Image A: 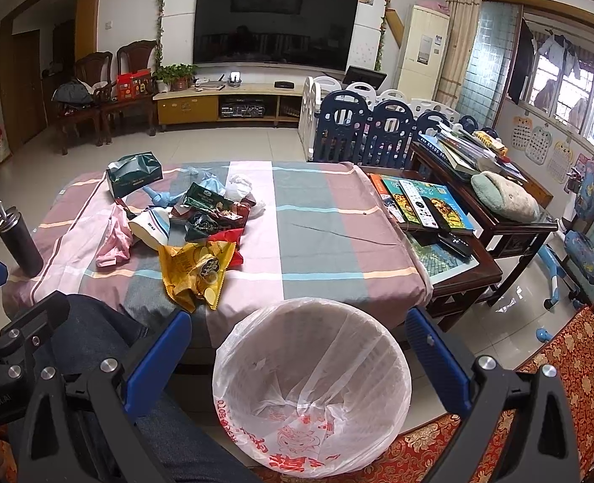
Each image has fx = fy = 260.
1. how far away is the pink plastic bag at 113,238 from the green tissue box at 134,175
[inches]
~9.8 inches
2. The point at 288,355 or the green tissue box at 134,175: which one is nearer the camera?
the point at 288,355
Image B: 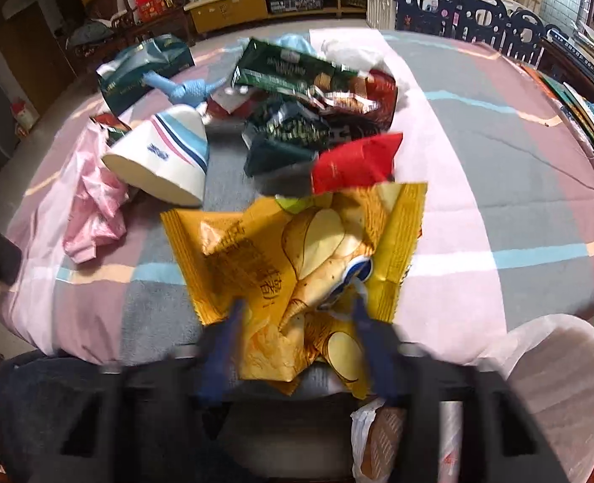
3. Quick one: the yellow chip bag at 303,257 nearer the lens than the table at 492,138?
yes
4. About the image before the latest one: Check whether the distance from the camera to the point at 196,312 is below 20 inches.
yes
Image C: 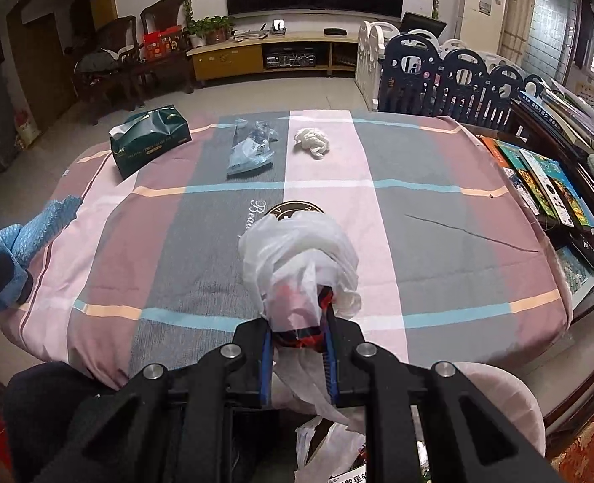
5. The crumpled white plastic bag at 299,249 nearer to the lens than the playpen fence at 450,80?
yes
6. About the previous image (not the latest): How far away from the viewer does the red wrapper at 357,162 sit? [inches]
~5.9 inches
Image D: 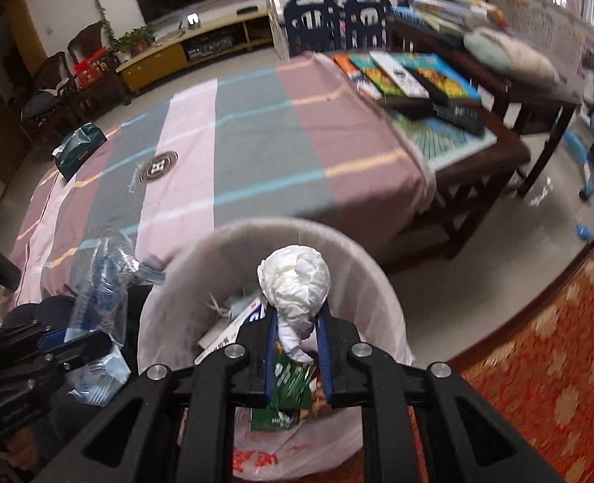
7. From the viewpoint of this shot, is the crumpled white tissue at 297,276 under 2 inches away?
no
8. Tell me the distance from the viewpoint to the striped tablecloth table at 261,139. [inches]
~15.5 inches
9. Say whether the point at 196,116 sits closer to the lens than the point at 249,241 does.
no
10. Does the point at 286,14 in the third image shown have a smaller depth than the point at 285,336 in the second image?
no
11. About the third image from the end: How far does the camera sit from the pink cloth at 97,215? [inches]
~7.1 inches
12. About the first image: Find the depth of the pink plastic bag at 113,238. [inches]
~16.4 inches
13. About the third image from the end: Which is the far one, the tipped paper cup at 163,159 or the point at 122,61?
the point at 122,61
